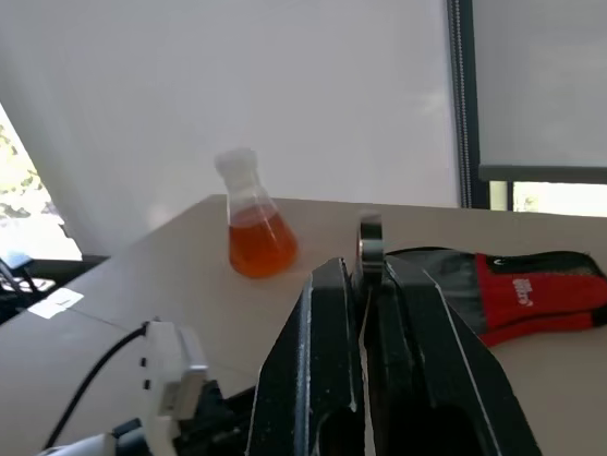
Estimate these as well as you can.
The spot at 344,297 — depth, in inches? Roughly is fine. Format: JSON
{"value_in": 3}
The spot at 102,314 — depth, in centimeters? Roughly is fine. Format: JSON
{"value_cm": 60}
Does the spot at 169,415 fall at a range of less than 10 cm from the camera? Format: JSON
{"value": false}
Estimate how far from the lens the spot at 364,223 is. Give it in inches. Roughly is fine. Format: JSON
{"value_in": 3}
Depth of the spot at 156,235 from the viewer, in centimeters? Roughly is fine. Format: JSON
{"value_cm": 81}
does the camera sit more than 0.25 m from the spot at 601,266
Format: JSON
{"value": true}
